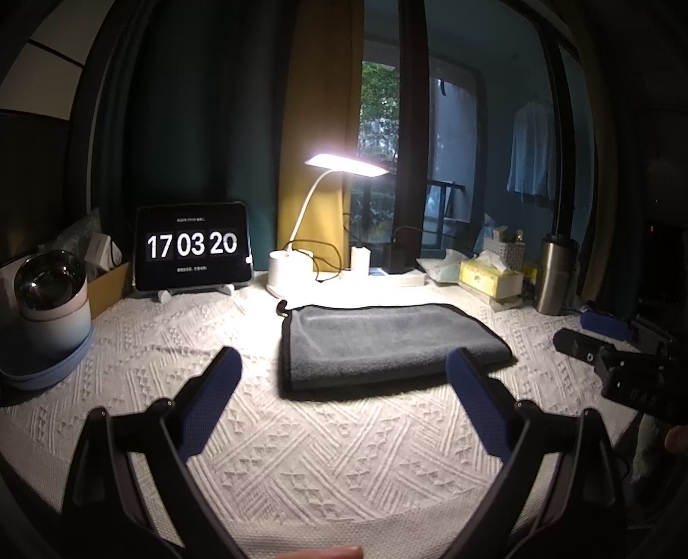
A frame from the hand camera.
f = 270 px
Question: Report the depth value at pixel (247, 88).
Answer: Roughly 42.4 cm

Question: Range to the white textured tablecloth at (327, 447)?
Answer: Roughly 18.7 cm

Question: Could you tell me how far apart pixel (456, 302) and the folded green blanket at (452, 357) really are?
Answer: I don't see any folded green blanket in this image.

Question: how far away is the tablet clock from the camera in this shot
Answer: Roughly 46.1 cm

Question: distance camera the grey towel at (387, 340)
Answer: Roughly 34.2 cm

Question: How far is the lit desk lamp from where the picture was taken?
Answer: Roughly 38.6 cm

